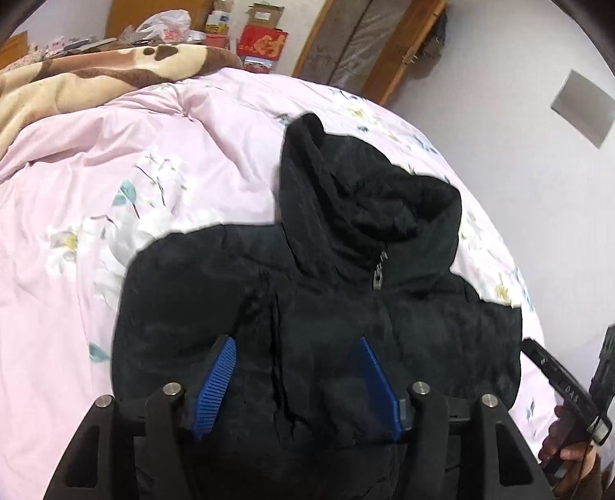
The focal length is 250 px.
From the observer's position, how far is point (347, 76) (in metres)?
2.371

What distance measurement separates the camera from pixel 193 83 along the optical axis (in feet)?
1.530

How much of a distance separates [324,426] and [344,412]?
0.060ft

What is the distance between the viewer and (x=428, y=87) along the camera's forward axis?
1665 millimetres

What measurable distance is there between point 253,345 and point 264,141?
13.33 inches

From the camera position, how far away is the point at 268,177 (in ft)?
1.172

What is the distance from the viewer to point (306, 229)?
0.885 feet

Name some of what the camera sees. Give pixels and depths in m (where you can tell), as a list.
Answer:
- black hooded padded jacket (342,306): 0.212 m
- pink floral bedcover (78,273)

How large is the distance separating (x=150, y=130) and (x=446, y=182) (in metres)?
0.494

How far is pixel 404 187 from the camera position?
1.201 ft

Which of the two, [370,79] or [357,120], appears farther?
[370,79]

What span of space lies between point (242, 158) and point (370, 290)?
0.886 ft

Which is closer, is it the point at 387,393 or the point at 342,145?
the point at 387,393

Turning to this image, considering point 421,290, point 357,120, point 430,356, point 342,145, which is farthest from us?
point 357,120

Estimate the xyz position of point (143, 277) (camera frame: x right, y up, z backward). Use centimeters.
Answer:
(-12.4, -1.8, -15.8)

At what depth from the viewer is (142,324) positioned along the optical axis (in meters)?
0.143

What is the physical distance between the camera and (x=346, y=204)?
0.336 m

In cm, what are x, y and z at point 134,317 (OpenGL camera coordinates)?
(-12.3, -4.6, -14.2)
